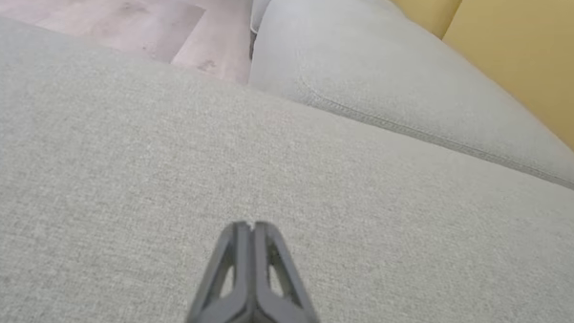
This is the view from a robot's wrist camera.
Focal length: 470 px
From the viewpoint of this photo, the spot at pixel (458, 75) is 97.8 centimetres away.
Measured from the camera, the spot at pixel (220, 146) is 32.3 centimetres away.
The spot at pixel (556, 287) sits 31.3 centimetres from the camera.
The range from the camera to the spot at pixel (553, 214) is 42.9 centimetres.
